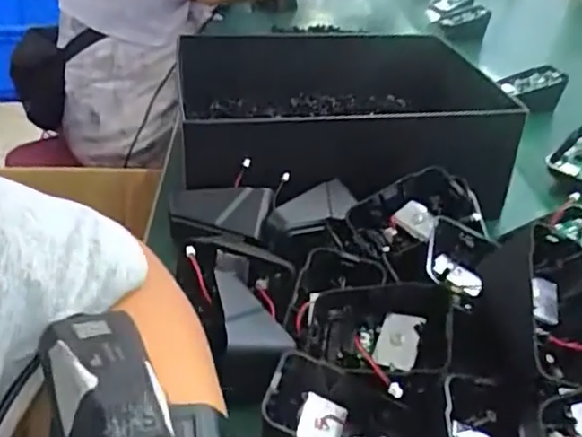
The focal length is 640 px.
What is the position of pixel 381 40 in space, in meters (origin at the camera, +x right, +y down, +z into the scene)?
(0.085, -0.166, 0.600)

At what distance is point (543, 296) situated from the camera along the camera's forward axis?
0.982ft

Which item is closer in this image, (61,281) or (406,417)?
(61,281)

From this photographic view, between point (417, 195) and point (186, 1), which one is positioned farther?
point (186, 1)

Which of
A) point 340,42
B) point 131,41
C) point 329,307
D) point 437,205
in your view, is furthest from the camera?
point 131,41

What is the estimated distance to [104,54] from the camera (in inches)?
35.14

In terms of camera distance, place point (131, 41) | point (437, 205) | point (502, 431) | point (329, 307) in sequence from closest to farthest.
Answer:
point (502, 431)
point (329, 307)
point (437, 205)
point (131, 41)

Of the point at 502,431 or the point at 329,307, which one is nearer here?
the point at 502,431

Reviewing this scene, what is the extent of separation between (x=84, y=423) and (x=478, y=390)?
0.171 m

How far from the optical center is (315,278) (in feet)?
1.138

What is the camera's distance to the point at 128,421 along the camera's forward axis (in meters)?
0.171

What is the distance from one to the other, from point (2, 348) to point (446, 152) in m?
0.321

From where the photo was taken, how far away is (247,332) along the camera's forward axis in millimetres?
303

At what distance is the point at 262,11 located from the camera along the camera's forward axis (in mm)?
898

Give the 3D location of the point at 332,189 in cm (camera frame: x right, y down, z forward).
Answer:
(2.7, -1.9, 41.9)

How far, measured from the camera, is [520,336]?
0.279m

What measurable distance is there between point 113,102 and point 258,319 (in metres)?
0.655

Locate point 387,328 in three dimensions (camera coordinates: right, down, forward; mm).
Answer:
(47, 54, 313)

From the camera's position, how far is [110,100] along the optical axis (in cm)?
89.0

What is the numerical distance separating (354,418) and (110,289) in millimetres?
124

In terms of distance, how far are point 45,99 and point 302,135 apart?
748mm

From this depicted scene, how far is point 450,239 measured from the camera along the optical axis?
14.04 inches

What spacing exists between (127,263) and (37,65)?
87.1 centimetres
